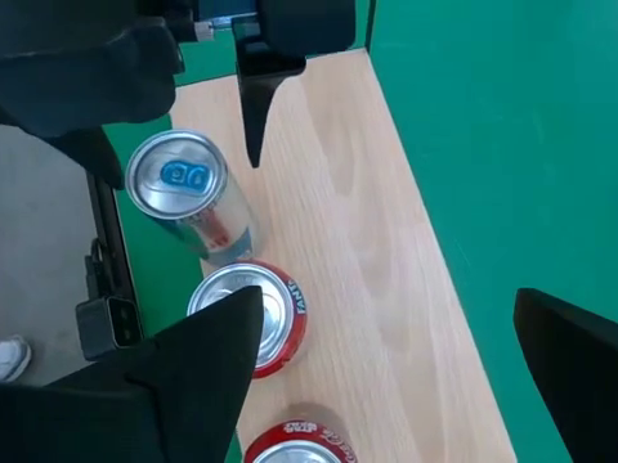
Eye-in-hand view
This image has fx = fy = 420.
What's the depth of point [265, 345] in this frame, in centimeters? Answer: I'd estimate 21.7 centimeters.
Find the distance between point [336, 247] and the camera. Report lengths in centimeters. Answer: Looks like 35.5 centimeters.
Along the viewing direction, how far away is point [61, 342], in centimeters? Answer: Point [61, 342] sits about 113.7 centimeters away.
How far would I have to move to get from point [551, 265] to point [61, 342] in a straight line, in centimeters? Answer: Roughly 118.0 centimeters.
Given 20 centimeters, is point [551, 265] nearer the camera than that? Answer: No.
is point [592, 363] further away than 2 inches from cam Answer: Yes.
